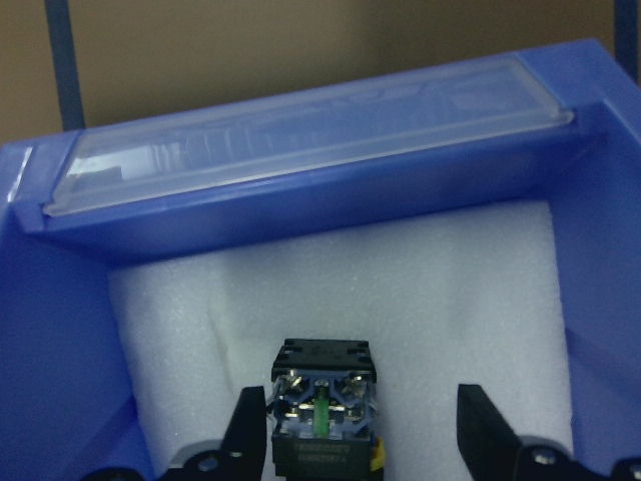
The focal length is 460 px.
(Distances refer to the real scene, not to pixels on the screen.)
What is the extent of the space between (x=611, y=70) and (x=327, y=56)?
106 millimetres

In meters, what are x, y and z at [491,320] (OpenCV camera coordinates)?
(0.065, 0.030, 0.180)

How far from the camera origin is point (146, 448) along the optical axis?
0.613 feet

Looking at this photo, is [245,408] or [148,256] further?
[148,256]

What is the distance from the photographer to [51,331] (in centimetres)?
14.4

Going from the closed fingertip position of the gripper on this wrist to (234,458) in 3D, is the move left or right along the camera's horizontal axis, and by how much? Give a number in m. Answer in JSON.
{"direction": "left", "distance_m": 0.034}

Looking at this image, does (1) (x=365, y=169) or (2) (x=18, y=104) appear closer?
(1) (x=365, y=169)

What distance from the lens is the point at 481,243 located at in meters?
0.177

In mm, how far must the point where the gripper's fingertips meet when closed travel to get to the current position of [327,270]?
52

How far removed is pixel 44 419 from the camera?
0.135 m

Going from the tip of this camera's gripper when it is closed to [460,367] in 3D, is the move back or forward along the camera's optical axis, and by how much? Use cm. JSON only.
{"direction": "forward", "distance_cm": 2.2}

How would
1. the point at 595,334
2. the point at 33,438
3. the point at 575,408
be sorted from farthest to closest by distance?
the point at 575,408, the point at 595,334, the point at 33,438

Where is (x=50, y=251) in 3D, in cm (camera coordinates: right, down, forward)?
(-8.7, 0.3, 14.8)

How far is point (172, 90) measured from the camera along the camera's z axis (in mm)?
198

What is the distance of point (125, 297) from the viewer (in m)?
0.180

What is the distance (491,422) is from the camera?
0.126m

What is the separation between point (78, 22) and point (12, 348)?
0.140m

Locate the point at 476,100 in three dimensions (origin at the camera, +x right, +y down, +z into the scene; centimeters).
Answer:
(4.7, -4.4, 14.4)

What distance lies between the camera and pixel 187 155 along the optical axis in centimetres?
14.6

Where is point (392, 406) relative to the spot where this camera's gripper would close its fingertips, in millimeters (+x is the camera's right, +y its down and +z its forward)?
(15, 7, 23)

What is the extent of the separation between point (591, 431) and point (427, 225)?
9.8cm

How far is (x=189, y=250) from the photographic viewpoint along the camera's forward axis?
17.6cm

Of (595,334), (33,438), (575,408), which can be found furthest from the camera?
(575,408)

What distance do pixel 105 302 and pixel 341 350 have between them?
9.1 centimetres

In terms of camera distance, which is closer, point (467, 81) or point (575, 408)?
point (467, 81)

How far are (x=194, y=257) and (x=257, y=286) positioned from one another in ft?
0.088

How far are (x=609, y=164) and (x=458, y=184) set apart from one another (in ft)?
0.144
